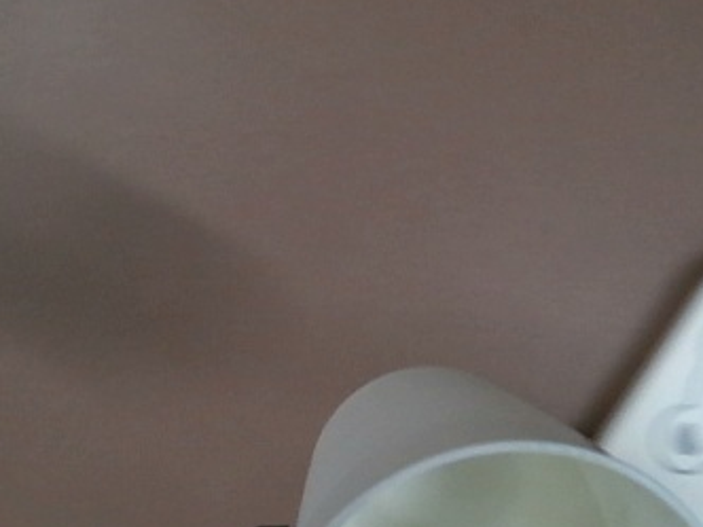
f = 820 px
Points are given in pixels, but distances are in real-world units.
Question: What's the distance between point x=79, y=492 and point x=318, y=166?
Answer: 16.9 cm

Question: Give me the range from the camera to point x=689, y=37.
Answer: 34.6 cm

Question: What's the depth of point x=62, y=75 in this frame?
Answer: 32.6 cm

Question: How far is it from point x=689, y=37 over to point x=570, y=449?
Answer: 25.5 cm

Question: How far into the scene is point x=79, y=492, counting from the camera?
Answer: 34.0 cm

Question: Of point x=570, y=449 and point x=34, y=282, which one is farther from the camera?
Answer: Point x=34, y=282

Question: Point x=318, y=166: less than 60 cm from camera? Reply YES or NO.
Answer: YES

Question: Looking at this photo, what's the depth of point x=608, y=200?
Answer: 34.9 cm

